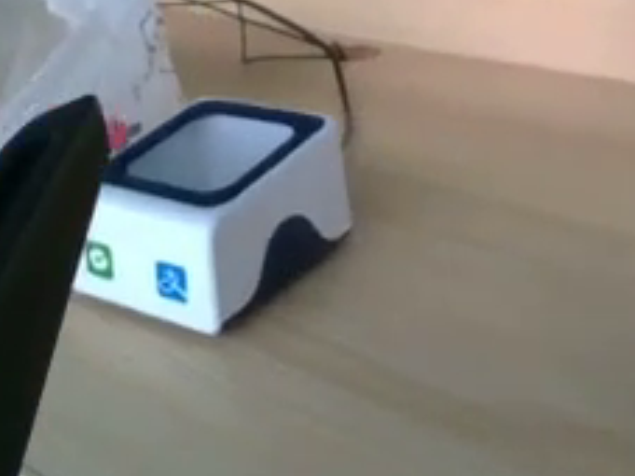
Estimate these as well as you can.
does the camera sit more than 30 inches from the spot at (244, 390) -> no
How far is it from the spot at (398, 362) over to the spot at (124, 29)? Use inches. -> 10.8 inches
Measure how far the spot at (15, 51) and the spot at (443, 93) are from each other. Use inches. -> 12.5 inches
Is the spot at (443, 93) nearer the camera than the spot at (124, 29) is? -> no
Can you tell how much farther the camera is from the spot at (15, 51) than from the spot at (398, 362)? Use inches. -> 10.9 inches
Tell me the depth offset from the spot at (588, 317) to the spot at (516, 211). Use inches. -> 4.0 inches
